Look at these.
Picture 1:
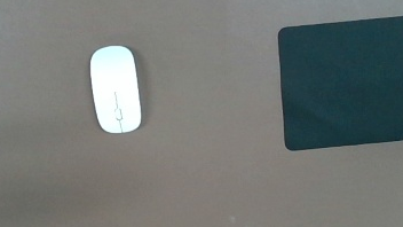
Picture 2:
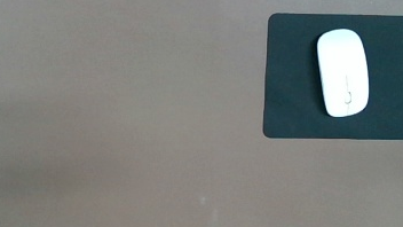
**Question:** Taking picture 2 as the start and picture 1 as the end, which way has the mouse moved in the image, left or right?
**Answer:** left

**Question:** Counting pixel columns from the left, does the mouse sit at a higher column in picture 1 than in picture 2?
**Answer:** no

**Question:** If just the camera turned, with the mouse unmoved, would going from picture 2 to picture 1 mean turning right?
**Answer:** yes

